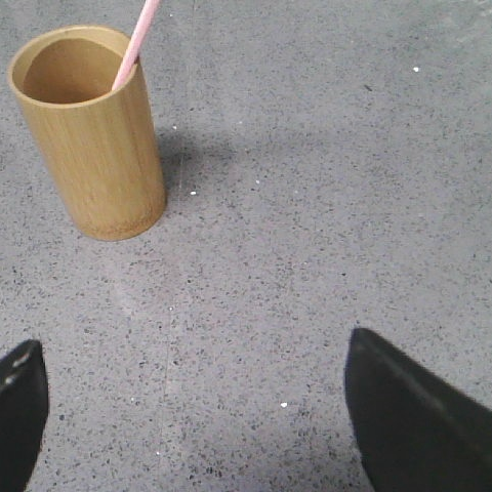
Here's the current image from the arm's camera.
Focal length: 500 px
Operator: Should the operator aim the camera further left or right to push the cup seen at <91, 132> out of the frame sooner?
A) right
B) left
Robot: A)
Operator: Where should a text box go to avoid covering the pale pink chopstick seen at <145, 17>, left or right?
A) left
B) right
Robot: B)
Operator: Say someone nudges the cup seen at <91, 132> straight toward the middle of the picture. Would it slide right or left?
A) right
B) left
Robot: A)
